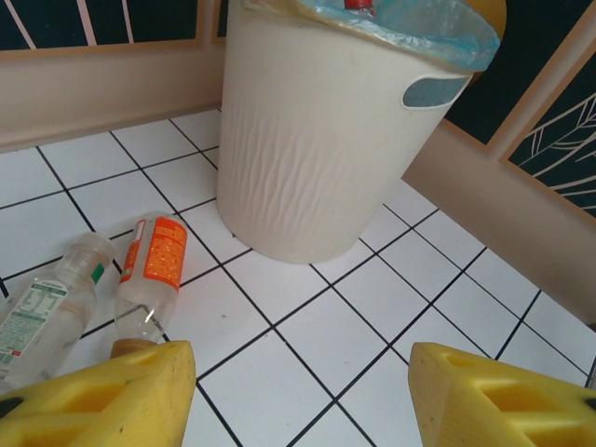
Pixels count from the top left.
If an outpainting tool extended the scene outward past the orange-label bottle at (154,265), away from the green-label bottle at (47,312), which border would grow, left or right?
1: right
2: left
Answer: 1
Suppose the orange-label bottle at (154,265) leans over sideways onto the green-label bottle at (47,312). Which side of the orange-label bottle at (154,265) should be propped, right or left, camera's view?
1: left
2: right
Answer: 1
